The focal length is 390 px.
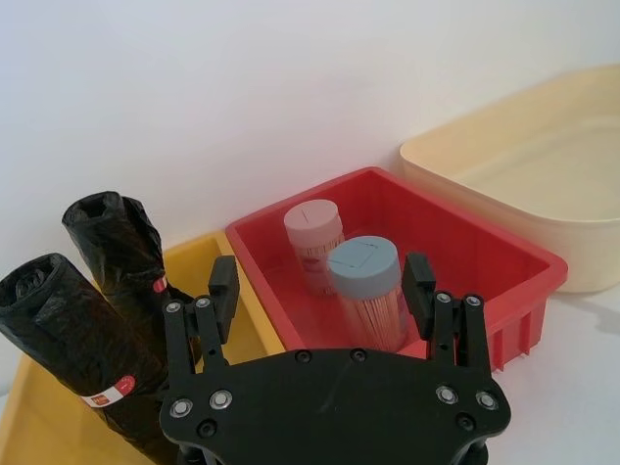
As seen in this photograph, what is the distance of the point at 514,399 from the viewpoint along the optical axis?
0.259m

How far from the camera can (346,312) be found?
292 mm

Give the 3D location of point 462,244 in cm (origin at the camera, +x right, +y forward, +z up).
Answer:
(12.9, 32.4, -1.0)

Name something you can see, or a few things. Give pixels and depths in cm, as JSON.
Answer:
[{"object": "slimmer black roll", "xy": [115, 238], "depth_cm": 25.7}, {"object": "garbage bag", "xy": [56, 325], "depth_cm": 18.1}, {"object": "yellow bin", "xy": [193, 255], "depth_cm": 37.9}]

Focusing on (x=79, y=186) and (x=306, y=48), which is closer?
(x=79, y=186)

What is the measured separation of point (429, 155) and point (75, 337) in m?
0.426

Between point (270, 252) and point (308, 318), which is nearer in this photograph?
point (308, 318)

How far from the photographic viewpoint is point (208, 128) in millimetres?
354

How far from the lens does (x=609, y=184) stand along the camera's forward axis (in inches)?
18.36

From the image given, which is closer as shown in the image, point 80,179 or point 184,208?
point 80,179

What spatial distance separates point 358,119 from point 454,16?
0.172m

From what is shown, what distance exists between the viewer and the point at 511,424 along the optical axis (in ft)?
0.808

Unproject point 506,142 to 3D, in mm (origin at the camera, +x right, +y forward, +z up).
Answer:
(275, 536, 126)

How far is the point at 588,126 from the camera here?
56.8 centimetres

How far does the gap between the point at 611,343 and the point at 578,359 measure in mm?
31

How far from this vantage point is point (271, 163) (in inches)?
15.53

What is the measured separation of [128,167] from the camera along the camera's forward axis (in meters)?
0.333

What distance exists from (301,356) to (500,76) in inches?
20.84
